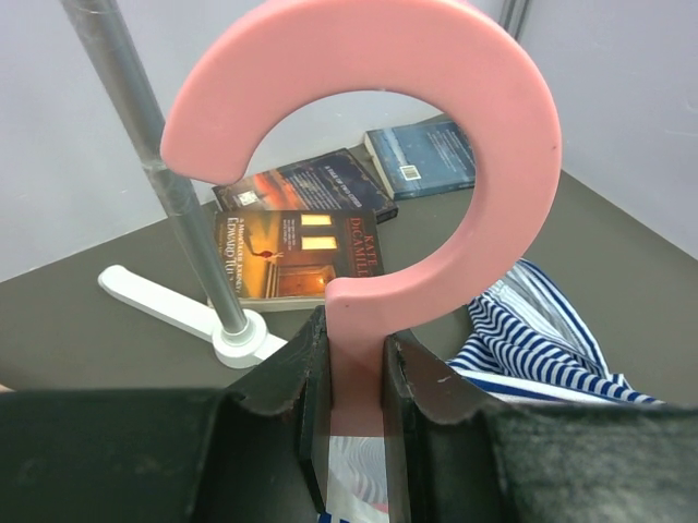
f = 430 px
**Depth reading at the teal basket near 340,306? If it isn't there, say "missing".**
missing

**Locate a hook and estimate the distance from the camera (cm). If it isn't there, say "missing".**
513,142, 8.0cm

